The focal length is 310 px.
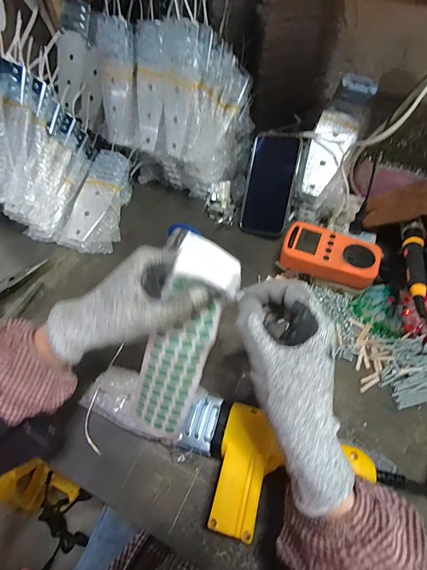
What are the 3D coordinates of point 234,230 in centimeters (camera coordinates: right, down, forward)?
(3.7, -9.5, 53.9)

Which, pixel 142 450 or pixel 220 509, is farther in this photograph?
pixel 142 450

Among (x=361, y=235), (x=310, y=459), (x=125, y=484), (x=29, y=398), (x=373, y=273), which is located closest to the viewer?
(x=310, y=459)

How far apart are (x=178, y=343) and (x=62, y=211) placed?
35.2cm

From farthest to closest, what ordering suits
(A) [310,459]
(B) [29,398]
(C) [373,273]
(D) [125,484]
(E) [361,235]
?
1. (E) [361,235]
2. (C) [373,273]
3. (D) [125,484]
4. (B) [29,398]
5. (A) [310,459]

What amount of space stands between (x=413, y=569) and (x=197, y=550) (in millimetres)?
203

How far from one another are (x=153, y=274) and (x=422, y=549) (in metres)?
0.266

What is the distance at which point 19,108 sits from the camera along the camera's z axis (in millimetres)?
408

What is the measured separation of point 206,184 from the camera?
546mm

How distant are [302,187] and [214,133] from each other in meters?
0.161

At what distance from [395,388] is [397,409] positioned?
0.025 m

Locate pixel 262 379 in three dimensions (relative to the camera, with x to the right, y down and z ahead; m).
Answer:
(0.036, 0.069, 0.228)

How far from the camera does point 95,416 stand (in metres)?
0.372

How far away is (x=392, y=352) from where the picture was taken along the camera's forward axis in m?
0.408

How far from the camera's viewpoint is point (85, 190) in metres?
0.523

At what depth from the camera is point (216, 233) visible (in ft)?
1.748

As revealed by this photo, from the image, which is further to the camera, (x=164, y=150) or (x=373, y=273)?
(x=164, y=150)

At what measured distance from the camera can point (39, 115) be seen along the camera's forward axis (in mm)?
432

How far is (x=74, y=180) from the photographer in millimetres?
519

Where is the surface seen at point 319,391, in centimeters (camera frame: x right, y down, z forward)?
(7.5, 7.5, 22.0)

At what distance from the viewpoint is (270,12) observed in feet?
1.541

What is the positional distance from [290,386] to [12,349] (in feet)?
0.744

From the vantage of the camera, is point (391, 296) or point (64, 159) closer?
point (391, 296)
